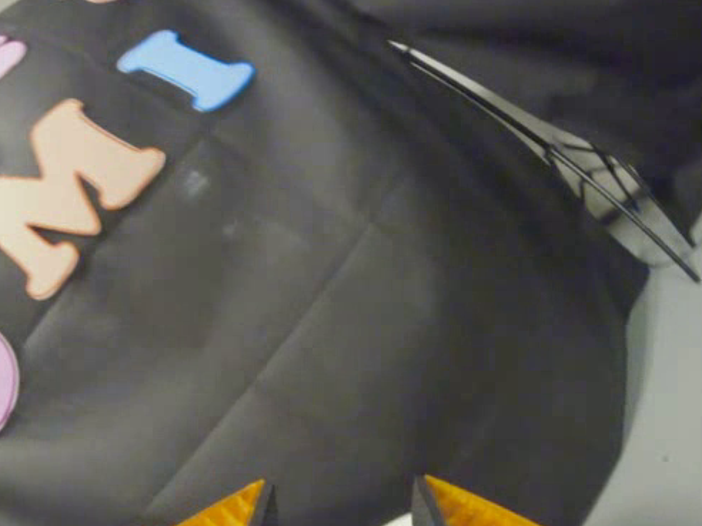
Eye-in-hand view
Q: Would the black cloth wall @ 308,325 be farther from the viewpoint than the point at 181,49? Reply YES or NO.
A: NO
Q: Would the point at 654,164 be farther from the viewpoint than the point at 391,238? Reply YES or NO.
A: YES
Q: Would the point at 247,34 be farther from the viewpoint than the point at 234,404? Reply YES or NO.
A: YES
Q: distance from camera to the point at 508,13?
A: Roughly 88.5 centimeters.
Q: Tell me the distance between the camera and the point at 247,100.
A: I'd say 78.3 centimeters.
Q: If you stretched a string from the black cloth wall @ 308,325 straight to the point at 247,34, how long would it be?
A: Looks like 69.3 centimeters.
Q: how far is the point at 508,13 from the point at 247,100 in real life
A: ~66.2 centimeters
